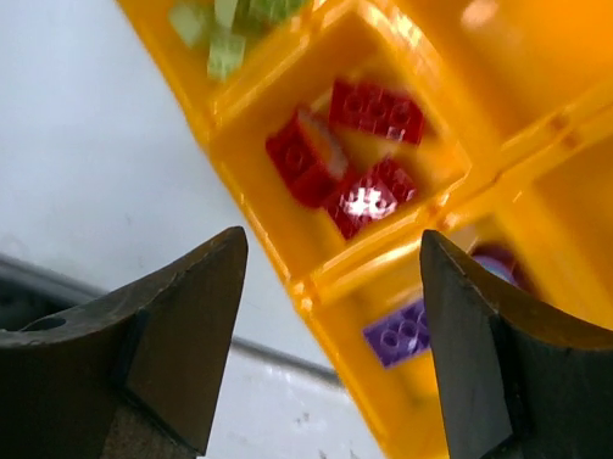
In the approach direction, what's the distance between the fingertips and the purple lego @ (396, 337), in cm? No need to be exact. 4 cm more.
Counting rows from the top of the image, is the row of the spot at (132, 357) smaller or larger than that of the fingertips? The row number is larger for the spot at (132, 357).
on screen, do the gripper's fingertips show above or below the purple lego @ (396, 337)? In the photo, the gripper's fingertips are above the purple lego @ (396, 337).
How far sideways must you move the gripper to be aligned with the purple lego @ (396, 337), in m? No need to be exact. Looks like 0.04 m to the right.
